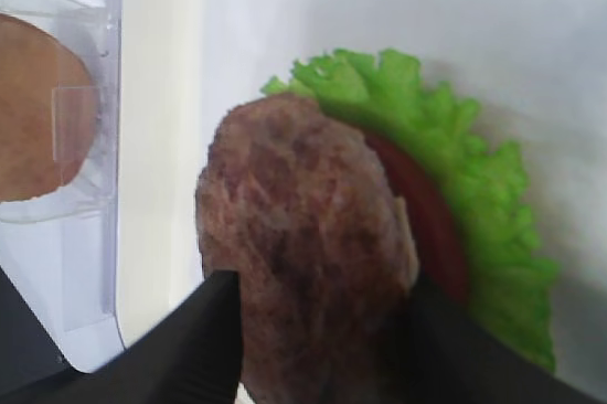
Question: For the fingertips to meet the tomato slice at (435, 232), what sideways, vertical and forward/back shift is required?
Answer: right: 2.6 cm, up: 1.4 cm, forward: 0.6 cm

